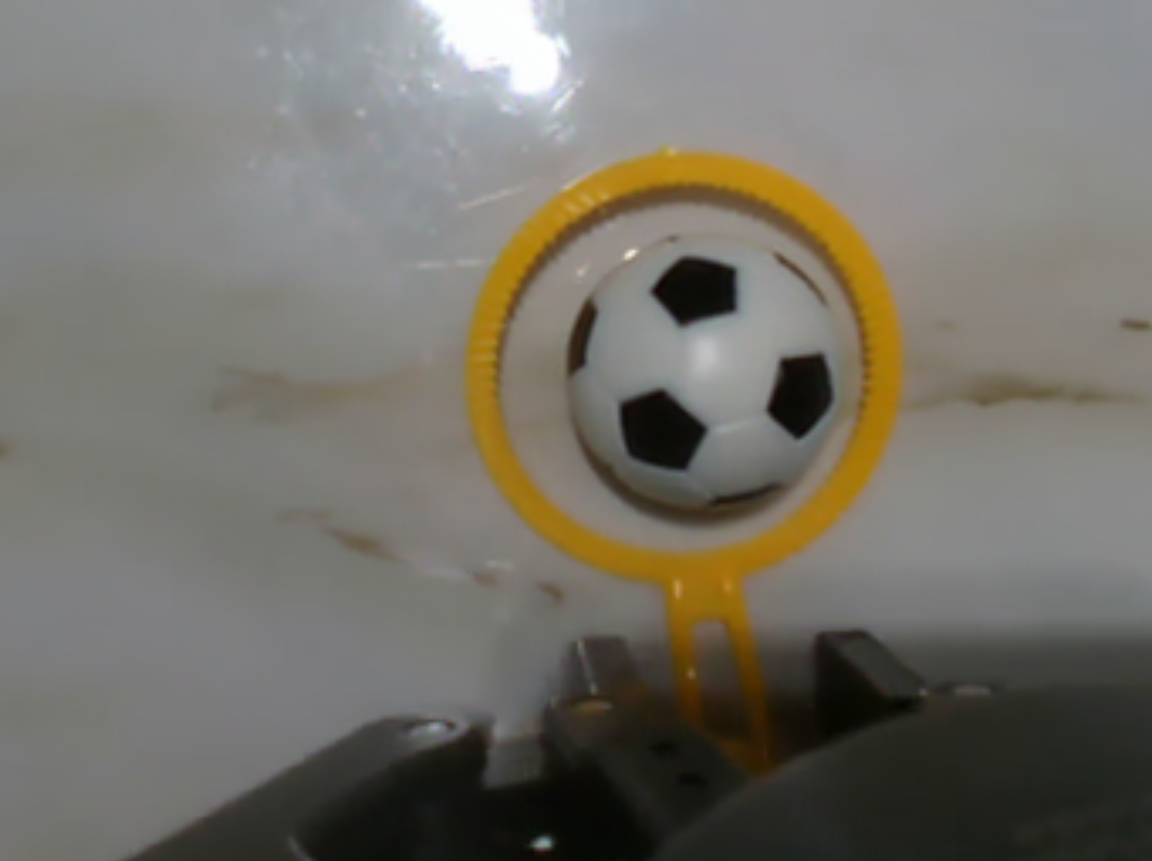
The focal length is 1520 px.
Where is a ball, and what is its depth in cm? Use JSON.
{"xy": [707, 322], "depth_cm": 18.2}
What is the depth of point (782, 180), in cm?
21.3
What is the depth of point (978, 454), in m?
0.212
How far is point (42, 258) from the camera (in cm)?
21.9
